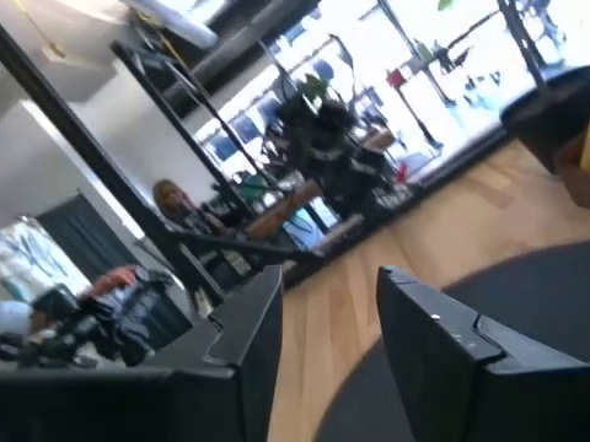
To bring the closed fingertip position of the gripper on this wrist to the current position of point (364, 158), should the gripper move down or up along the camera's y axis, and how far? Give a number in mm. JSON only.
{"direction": "up", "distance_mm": 116}

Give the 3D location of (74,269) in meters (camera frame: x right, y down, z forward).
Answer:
(-1.603, 0.353, 2.919)

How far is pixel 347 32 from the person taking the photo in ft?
13.276

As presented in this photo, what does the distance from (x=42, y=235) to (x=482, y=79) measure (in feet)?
13.592

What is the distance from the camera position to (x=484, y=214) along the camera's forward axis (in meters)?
0.548

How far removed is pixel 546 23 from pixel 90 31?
3.976 meters

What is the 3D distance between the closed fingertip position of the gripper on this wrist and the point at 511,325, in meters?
0.303

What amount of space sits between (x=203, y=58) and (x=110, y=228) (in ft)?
6.400

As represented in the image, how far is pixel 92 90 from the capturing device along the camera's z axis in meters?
3.832

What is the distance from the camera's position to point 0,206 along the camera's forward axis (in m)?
3.442

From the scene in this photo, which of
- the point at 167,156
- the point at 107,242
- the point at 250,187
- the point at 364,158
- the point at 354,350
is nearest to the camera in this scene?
the point at 354,350

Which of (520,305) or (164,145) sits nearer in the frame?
(520,305)

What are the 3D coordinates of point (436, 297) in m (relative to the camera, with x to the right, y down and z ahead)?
(0.030, 0.016, 0.084)

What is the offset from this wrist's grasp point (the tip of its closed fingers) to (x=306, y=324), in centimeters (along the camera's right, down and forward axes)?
(0.7, 14.3, 51.5)

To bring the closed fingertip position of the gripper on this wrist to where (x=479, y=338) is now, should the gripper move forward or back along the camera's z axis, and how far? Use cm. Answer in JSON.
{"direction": "back", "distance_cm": 4.2}

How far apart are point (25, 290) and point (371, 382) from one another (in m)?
2.647

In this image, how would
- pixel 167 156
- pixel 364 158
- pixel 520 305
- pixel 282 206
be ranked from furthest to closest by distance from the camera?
pixel 167 156, pixel 282 206, pixel 364 158, pixel 520 305

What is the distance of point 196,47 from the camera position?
4.009m

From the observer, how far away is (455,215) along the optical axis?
0.607 meters

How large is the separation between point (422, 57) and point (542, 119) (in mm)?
3968

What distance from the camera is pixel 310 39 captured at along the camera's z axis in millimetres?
4082

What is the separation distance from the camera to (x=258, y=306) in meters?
0.079

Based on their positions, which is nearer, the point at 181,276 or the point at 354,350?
the point at 354,350

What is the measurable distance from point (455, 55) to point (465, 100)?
44.5 centimetres

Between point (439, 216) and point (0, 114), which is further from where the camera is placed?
point (0, 114)

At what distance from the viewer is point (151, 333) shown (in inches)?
36.28

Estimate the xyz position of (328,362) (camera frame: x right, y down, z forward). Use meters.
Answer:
(0.041, 0.173, 0.489)
